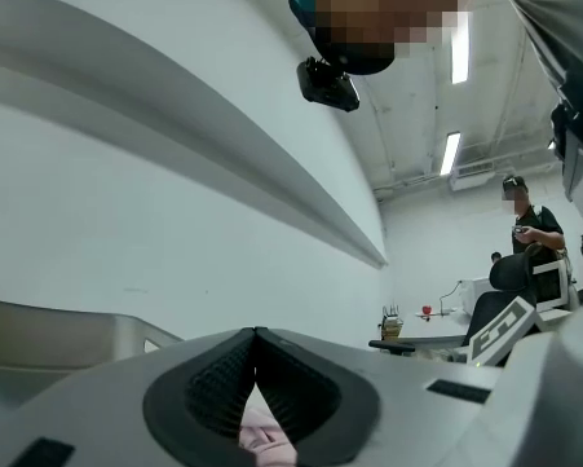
<question>camera to the spot at pixel (154,250) longer than camera to the spot at pixel (313,163)? Yes or no?</question>
<answer>No</answer>
<question>Estimate the distance between the camera and the spot at pixel (366,106). In cm, please.</question>
<answer>213.1</answer>
<question>Tell me the distance between the spot at pixel (154,250) and the spot at pixel (391,110). In cm, please.</question>
<answer>295.4</answer>
<question>Report the depth value at the spot at pixel (391,110). In cm, please.</question>
<answer>224.0</answer>
<question>What's the camera depth reading for the spot at pixel (199,113) in cm?</question>
<answer>40.9</answer>
<question>The spot at pixel (104,230) vs the spot at pixel (188,314): is the first one nearer the camera? Yes or no?</question>
<answer>Yes</answer>
